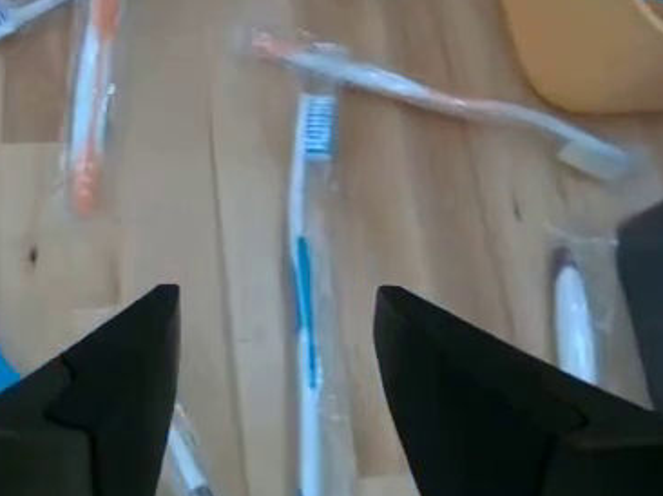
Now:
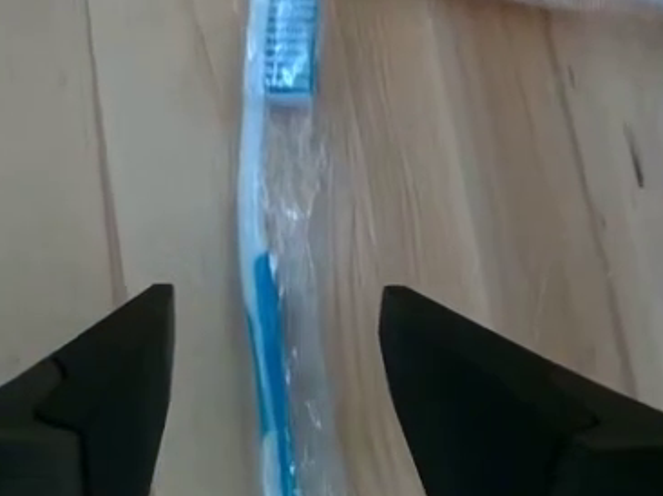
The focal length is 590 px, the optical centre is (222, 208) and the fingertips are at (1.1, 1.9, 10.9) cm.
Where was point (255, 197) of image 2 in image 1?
[298, 206]
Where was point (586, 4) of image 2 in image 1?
[482, 118]
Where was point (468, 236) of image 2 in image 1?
[417, 240]
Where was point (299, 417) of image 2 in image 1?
[319, 320]
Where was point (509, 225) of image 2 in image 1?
[441, 236]
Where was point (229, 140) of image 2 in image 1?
[283, 176]
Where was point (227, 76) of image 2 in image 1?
[282, 143]
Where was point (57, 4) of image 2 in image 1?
[195, 101]
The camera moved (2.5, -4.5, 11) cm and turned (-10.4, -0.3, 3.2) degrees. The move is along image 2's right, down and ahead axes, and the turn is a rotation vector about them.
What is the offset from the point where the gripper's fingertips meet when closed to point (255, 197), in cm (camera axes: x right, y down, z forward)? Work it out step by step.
In image 1: (298, 206)
Lens distortion: small
Without the rotation = (298, 206) rotated by (10.4, 0.3, -3.2) degrees = (299, 93)
Disparity in y = 93 - 197 = -104 px
Pixels from centre = 93 - 208 = -115 px
Depth = (focal length × move down - pixels from centre × move ahead) / disparity = (590 × (-4.5) - (-115) × 11) / (-104) = (-2655 - (-1265)) / (-104) = -1390 / (-104) = 13.4 cm
Right of the camera = (x - centre x) × depth / focal length = (255 - 222) × 13.4 / 590 = 0.7 cm
Down from the camera = (y - centre y) × depth / focal length = (197 - 208) × 13.4 / 590 = -0.2 cm
From the fingertips = (right, down, depth) - fingertips = (0.7, -0.2, 13.4) - (1.1, 1.9, 10.9) = (-0.4, -2.1, 2.5) cm
Between the fingers? no
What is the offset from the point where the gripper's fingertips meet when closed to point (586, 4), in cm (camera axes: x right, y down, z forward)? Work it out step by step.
In image 1: (482, 118)
Lens distortion: small
Without the rotation = (482, 118) rotated by (10.4, 0.3, -3.2) degrees = (490, -12)
Disparity in x = 490 - 586 = -96 px
Pixels from centre = 490 - 222 = 268 px
Depth = (focal length × move right - pixels from centre × move ahead) / disparity = (590 × 2.5 - 268 × 11) / (-96) = (1475 - 2948) / (-96) = -1473 / (-96) = 15.3 cm
Right of the camera = (x - centre x) × depth / focal length = (586 - 222) × 15.3 / 590 = 9.4 cm
Down from the camera = (y - centre y) × depth / focal length = (4 - 208) × 15.3 / 590 = -5.3 cm
From the fingertips = (right, down, depth) - fingertips = (9.4, -5.3, 15.3) - (1.1, 1.9, 10.9) = (8.3, -7.2, 4.4) cm
Between the fingers? no
